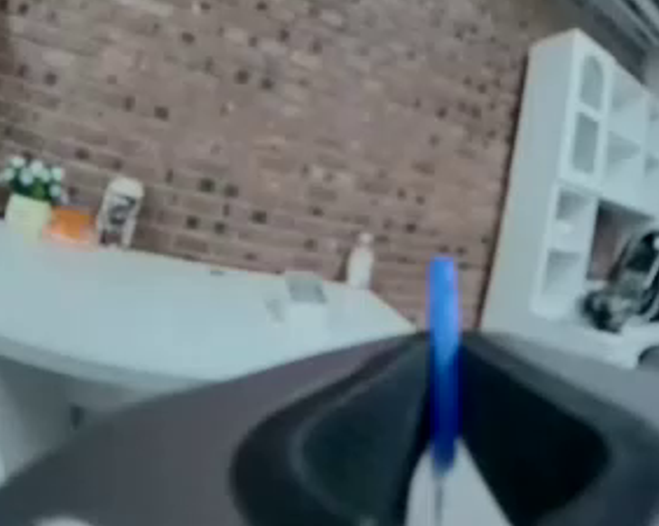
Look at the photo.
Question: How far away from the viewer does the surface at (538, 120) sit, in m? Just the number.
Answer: 1.143

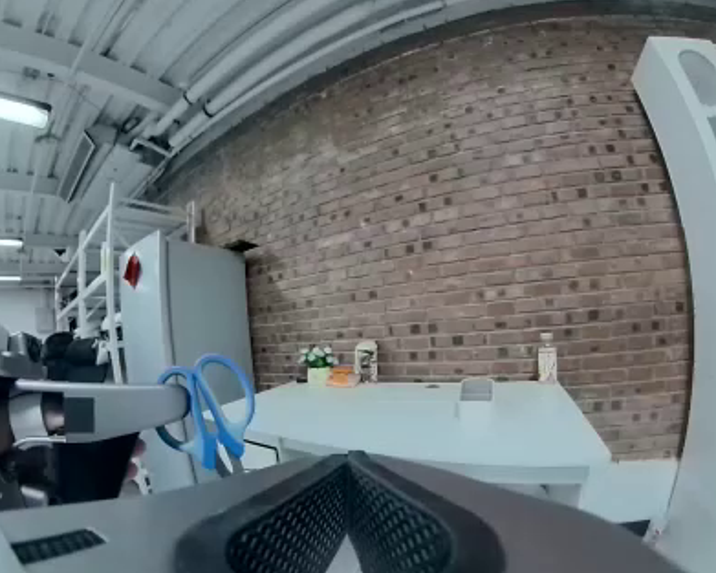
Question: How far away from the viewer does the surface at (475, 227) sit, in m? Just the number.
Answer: 1.070

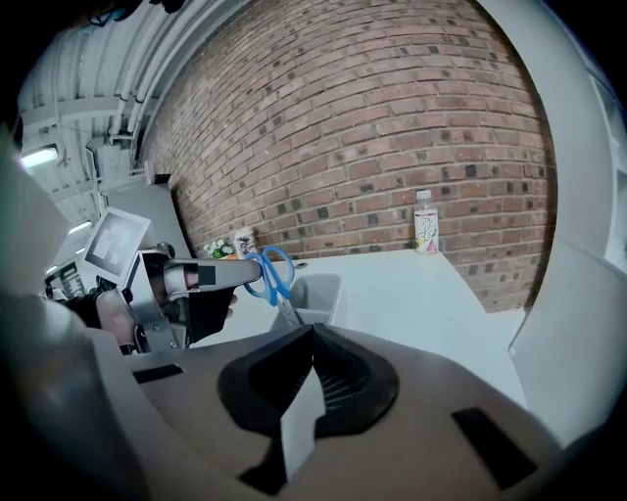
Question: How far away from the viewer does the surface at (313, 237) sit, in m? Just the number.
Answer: 0.594

